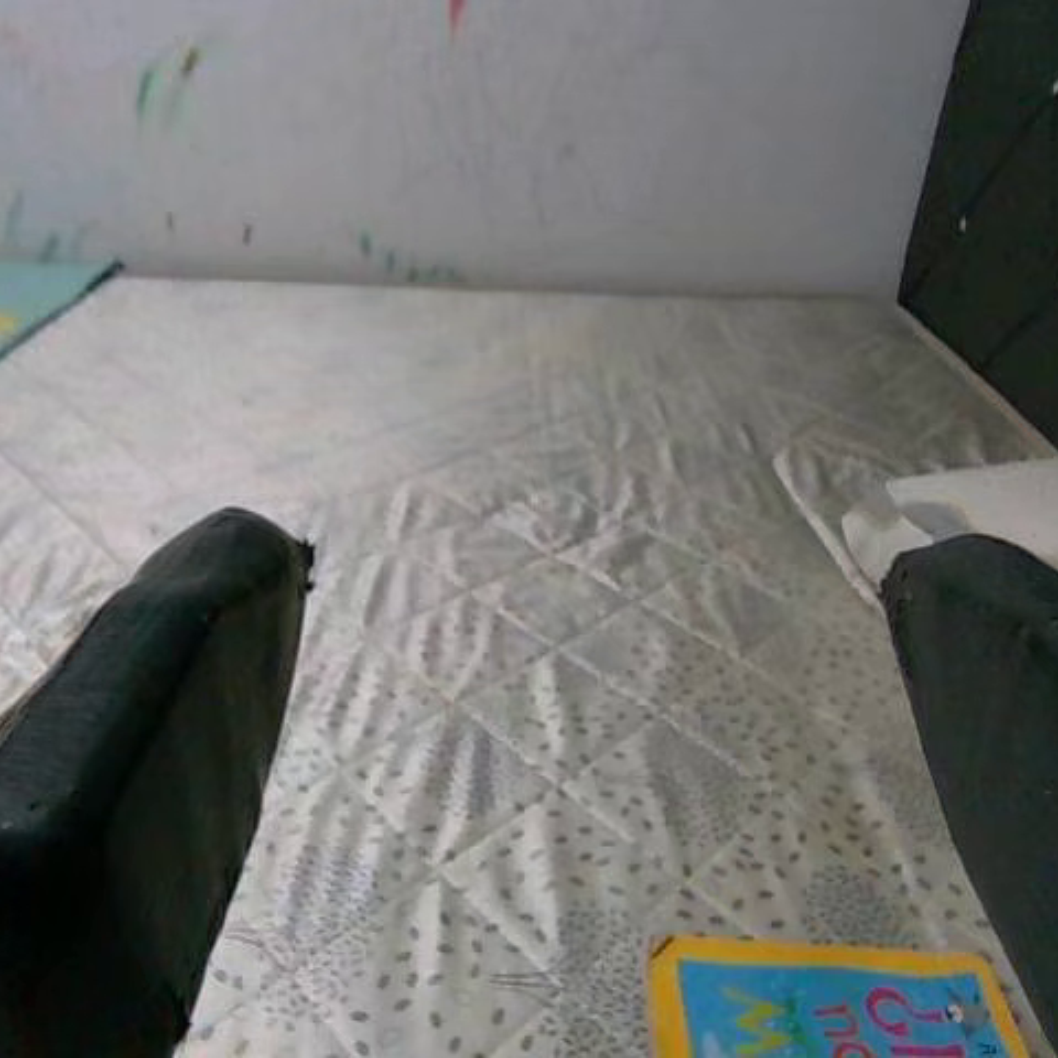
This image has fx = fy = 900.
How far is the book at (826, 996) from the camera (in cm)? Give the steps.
Real size ≈ 18.8 cm
Endpoints: (649, 996), (1006, 996)
Apparent size = 1006 - 649 = 357 px
Distance = focal length × real size / apparent size = 900 × 18.8 / 357 = 47.4 cm
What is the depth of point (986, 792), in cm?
8.5
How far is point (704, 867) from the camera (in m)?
0.53
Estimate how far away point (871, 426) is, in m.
1.04
